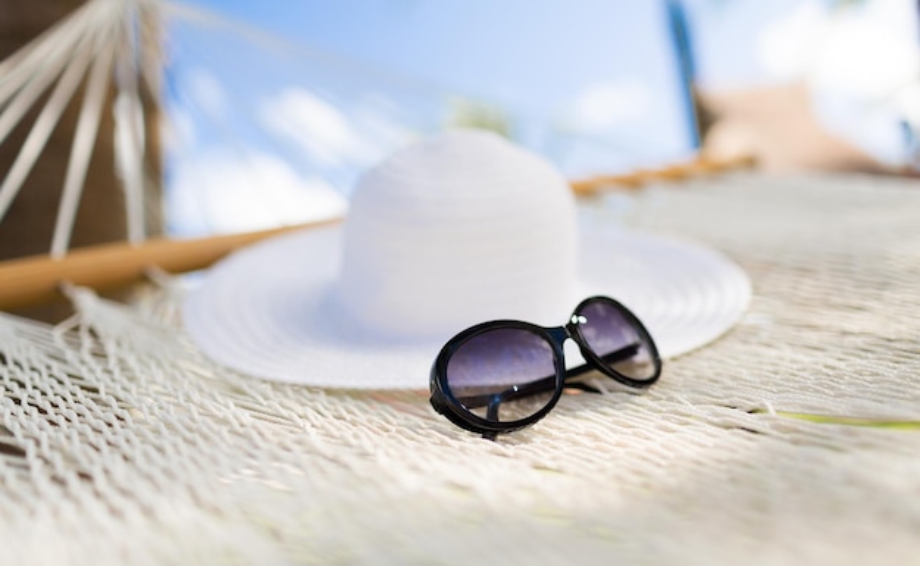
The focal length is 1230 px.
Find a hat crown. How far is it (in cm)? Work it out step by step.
Pixel: (459, 237)
Opposite edges: (344, 263), (573, 213)
Apparent size = sqrt((573 - 344)^2 + (263 - 213)^2) = 234 px
Actual size ≈ 16.0 cm
Distance = focal length * actual size / apparent size = 1230 * 16.0 / 234 = 84.1 cm
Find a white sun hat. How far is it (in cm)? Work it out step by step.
Pixel: (447, 271)
Opposite edges: (187, 302), (725, 258)
Apparent size = sqrt((725 - 187)^2 + (302 - 258)^2) = 540 px
Actual size ≈ 37.5 cm
Distance = focal length * actual size / apparent size = 1230 * 37.5 / 540 = 85.4 cm
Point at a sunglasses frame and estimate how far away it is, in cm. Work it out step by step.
Pixel: (559, 363)
Opposite edges: (432, 399), (650, 334)
Apparent size = sqrt((650 - 432)^2 + (399 - 334)^2) = 227 px
Actual size ≈ 13.2 cm
Distance = focal length * actual size / apparent size = 1230 * 13.2 / 227 = 71.5 cm
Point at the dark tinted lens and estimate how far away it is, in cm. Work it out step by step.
Pixel: (503, 374)
Opposite edges: (447, 380), (554, 368)
Apparent size = sqrt((554 - 447)^2 + (380 - 368)^2) = 108 px
Actual size ≈ 6.4 cm
Distance = focal length * actual size / apparent size = 1230 * 6.4 / 108 = 72.9 cm
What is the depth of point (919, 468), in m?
0.59
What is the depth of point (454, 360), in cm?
72.4
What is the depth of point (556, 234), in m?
0.85
